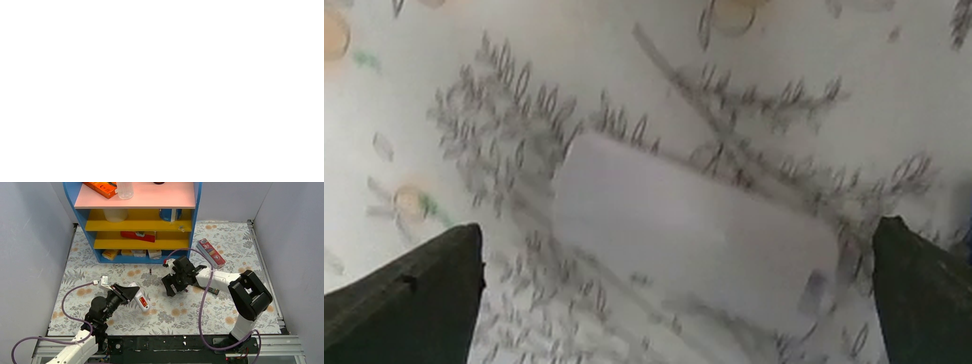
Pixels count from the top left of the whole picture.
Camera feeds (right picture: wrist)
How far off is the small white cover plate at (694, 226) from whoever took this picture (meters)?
0.159 meters
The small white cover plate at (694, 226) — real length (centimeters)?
6.6 centimeters
